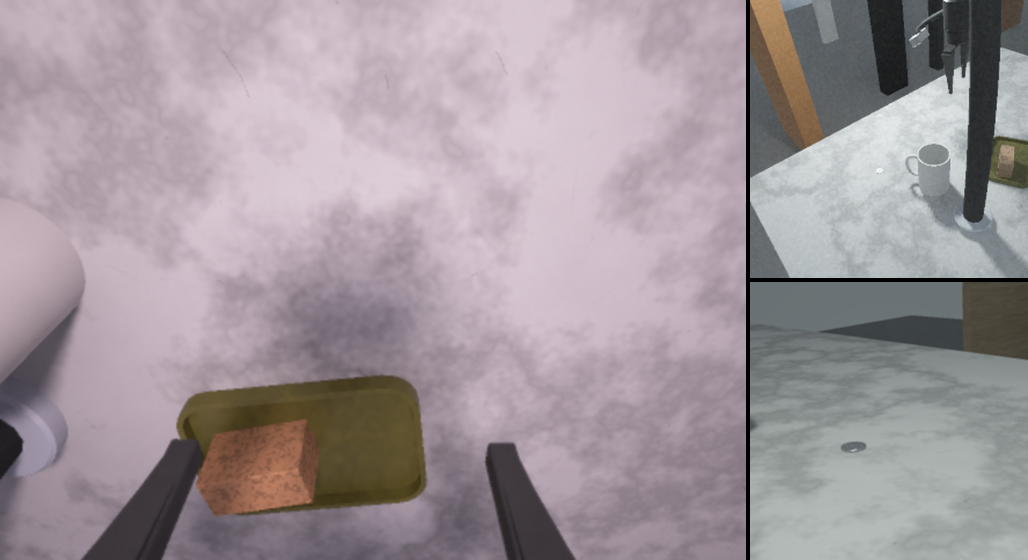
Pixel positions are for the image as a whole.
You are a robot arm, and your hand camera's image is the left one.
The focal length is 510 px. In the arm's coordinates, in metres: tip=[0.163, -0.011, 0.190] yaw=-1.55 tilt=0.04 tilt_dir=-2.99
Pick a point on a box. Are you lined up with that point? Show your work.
Box: pixel (259, 468)
Going straight down, the gripper lands at: (362, 221)
Error right in the picture ≈ -0.071 m
Error up in the picture ≈ -0.158 m
Picture right, in the arm's axes = (cos(yaw), sin(yaw)) = (cos(-1.55), sin(-1.55)) = (0.021, -1.000)
Picture up, in the arm's axes = (-sin(yaw), cos(yaw)) = (1.000, 0.021)
Move = error right * picture right + error up * picture up = -0.071 * (0.021, -1.000) + (-0.158) * (1.000, 0.021) = (-0.159, 0.068) m
Goal = tip + move = (0.163, -0.011) + (-0.159, 0.068) = (0.004, 0.057) m
Length of the move = sqrt((-0.159)^2 + 0.068^2) = 0.173 m
Lined up (within 0.02 m)? 0.173 >= 0.02, so no
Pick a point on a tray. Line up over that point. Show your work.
Tray: pixel (344, 428)
Going straight down, the gripper lands at: (362, 221)
Error right in the picture ≈ -0.016 m
Error up in the picture ≈ -0.161 m
Picture right, in the arm's axes = (cos(yaw), sin(yaw)) = (cos(-1.55), sin(-1.55)) = (0.021, -1.000)
Picture up, in the arm's axes = (-sin(yaw), cos(yaw)) = (1.000, 0.021)
Move = error right * picture right + error up * picture up = -0.016 * (0.021, -1.000) + (-0.161) * (1.000, 0.021) = (-0.161, 0.013) m
Goal = tip + move = (0.163, -0.011) + (-0.161, 0.013) = (0.002, 0.002) m
Length of the move = sqrt((-0.161)^2 + 0.013^2) = 0.162 m
Lined up to begin with (within 0.02 m)? 0.162 >= 0.02, so no
